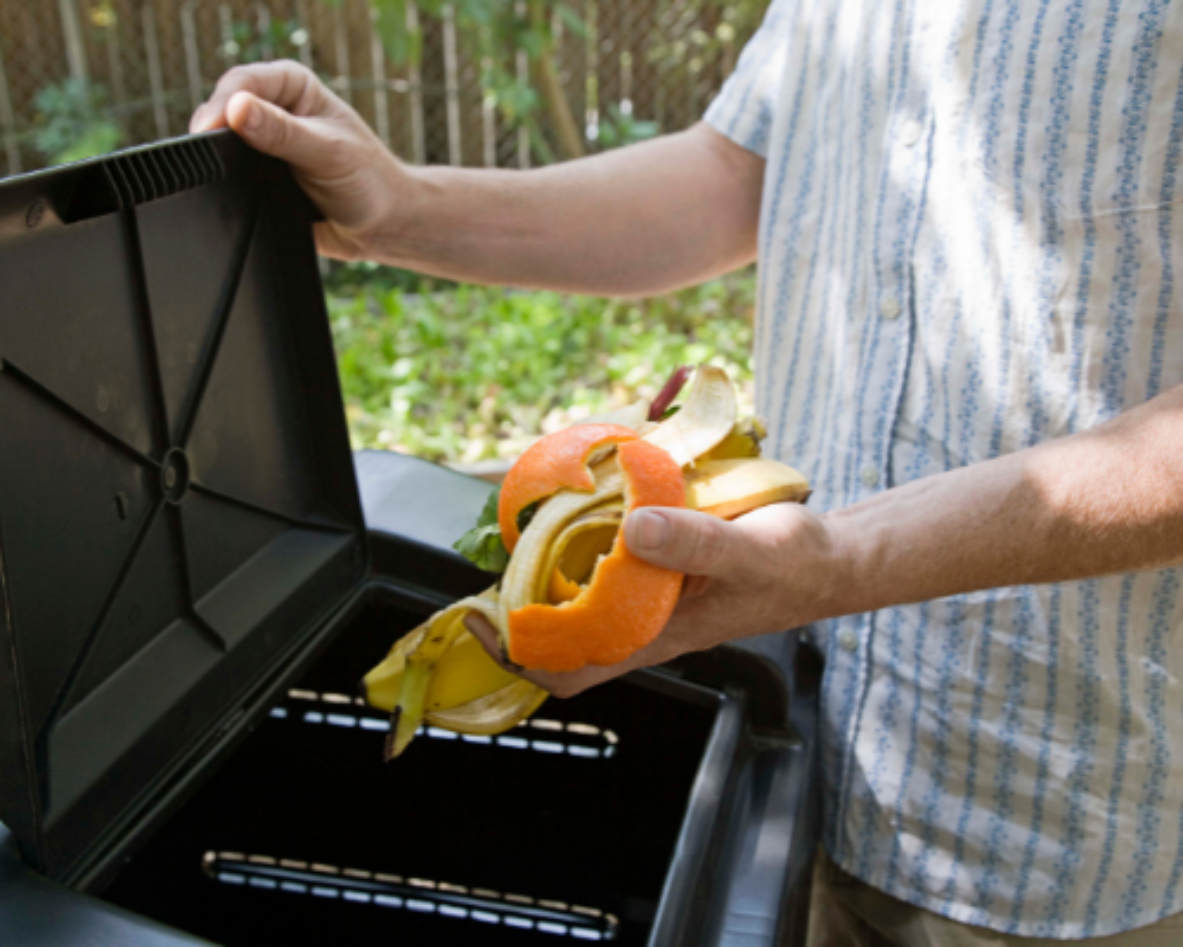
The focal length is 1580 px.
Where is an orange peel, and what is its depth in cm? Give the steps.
Position in the image: (611, 585)
Opposite edges: (559, 671), (677, 465)
Span in the image = sqrt((677 - 559)^2 + (671 - 465)^2) = 237 px
True span ≈ 10.3 cm
Distance = focal length * true span / span in the image = 1580 * 10.3 / 237 = 68.7 cm
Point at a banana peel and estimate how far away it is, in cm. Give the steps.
Position in the image: (576, 567)
Opposite edges: (386, 751), (755, 420)
Span in the image = sqrt((755 - 386)^2 + (751 - 420)^2) = 496 px
True span ≈ 23.5 cm
Distance = focal length * true span / span in the image = 1580 * 23.5 / 496 = 74.9 cm
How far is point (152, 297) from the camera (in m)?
0.754
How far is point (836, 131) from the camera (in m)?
0.933
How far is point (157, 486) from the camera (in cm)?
75.9
